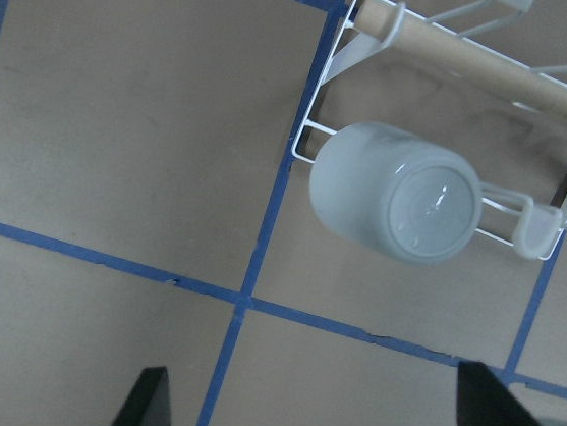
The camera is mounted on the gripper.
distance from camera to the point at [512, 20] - 362 mm
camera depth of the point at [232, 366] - 391 mm
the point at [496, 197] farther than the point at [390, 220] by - 165 mm
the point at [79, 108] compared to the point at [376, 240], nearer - the point at [376, 240]
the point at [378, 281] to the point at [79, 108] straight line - 270 mm
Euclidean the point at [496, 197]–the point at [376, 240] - 203 mm
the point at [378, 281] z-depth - 388 mm
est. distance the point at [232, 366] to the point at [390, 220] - 231 mm
